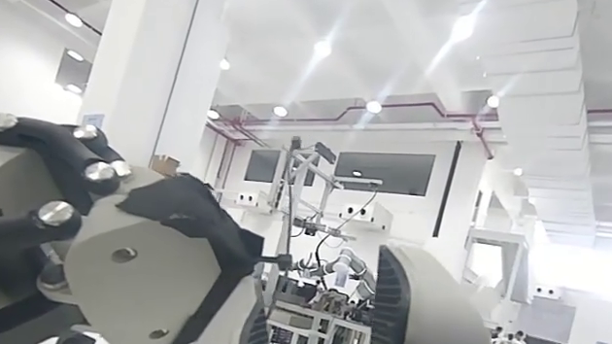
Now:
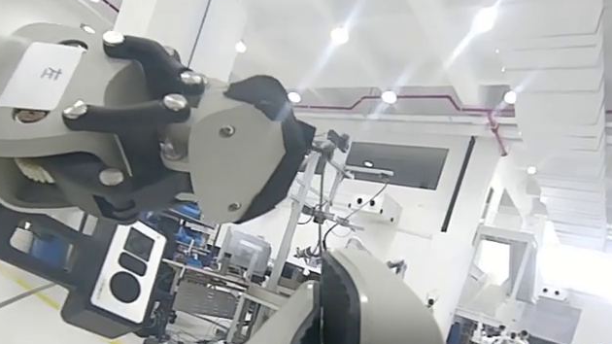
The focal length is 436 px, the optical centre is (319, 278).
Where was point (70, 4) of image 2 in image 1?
[54, 30]
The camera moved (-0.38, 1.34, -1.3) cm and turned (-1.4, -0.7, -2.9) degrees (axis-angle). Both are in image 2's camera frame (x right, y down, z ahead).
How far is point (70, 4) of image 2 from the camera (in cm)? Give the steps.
Same point in image 1: (54, 30)
Lens distortion: small
With the camera's turn undone = (54, 30) rotated by (1.4, 0.7, 2.9) degrees = (71, 4)
Parallax in x = 71 − 70 = 1 px, too small to triangulate
Depth by eye ≈ 863.8 cm
